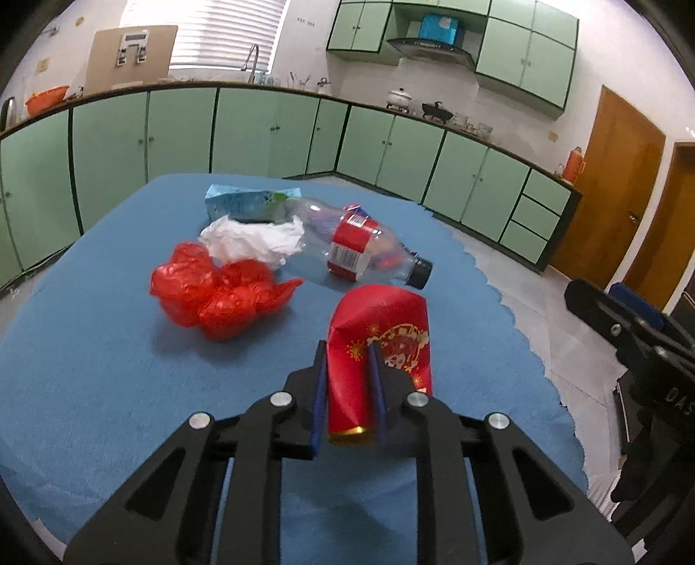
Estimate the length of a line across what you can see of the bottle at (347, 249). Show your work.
Actual size: about 6.2 cm
Opposite edges: (332, 271), (371, 217)
Size in the image = sqrt((371 - 332)^2 + (271 - 217)^2) = 67 px
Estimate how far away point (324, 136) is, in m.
2.056
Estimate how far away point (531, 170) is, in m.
1.500
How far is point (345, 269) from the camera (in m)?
0.242
